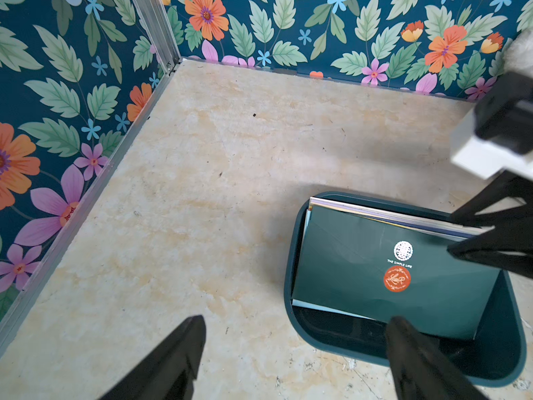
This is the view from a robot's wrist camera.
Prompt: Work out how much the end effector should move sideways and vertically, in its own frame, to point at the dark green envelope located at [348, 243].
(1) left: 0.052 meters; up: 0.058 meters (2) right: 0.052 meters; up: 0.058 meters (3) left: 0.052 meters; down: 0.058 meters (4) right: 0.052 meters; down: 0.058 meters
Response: 4

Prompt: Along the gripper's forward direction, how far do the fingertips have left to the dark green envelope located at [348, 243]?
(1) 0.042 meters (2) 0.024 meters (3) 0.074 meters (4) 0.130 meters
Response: 4

